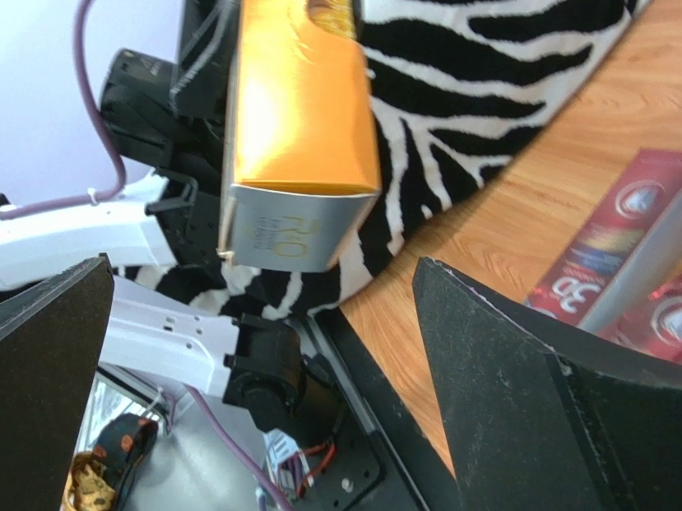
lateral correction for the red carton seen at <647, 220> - right: 292 mm
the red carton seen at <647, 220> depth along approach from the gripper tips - 168 mm
